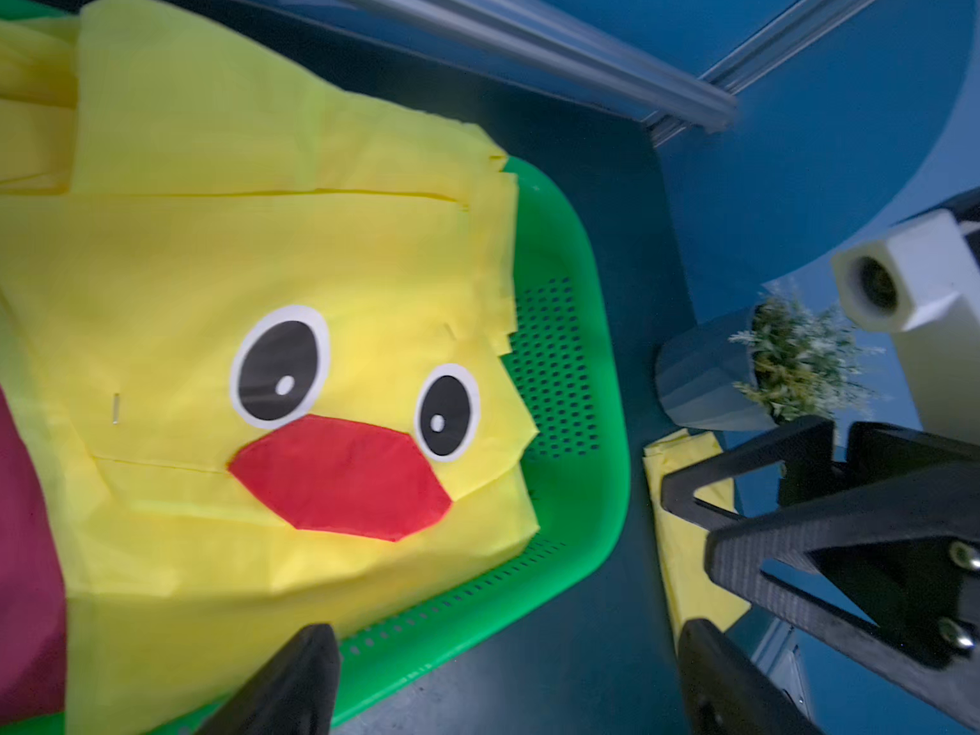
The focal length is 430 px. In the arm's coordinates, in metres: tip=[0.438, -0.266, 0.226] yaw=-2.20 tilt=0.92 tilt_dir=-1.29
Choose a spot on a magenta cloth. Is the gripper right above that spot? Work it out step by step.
Magenta cloth: at (6, 498)
Spot straight below the gripper: (317, 529)
Offset right in the picture ~ -0.112 m
Offset up in the picture ~ 0.018 m
Picture right, in the arm's axes = (cos(yaw), sin(yaw)) = (cos(-2.20), sin(-2.20)) = (-0.589, -0.808)
Picture up, in the arm's axes = (-sin(yaw), cos(yaw)) = (0.808, -0.589)
Move = offset right * picture right + offset up * picture up = -0.112 * (-0.589, -0.808) + 0.018 * (0.808, -0.589) = (0.081, 0.080) m
Goal = tip + move = (0.438, -0.266) + (0.081, 0.080) = (0.519, -0.186) m
Length of the move = sqrt(0.081**2 + 0.080**2) = 0.114 m
Lined up (within 0.02 m)? 0.114 >= 0.02, so no
